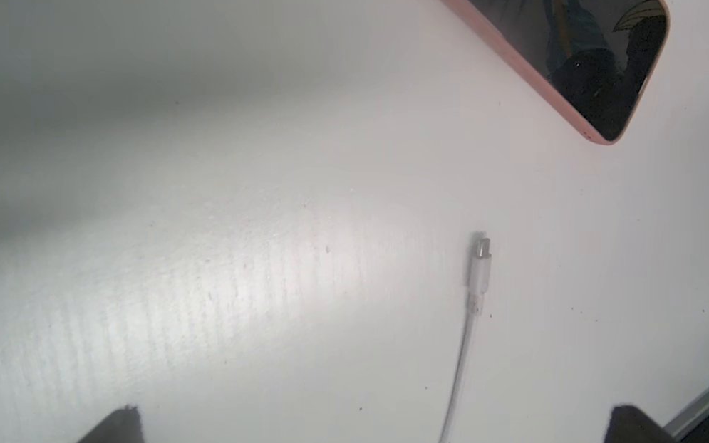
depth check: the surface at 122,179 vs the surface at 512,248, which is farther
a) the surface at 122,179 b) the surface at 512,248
b
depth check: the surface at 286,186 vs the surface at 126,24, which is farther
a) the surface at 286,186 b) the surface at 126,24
a
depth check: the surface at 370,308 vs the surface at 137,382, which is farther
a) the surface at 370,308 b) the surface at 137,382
a
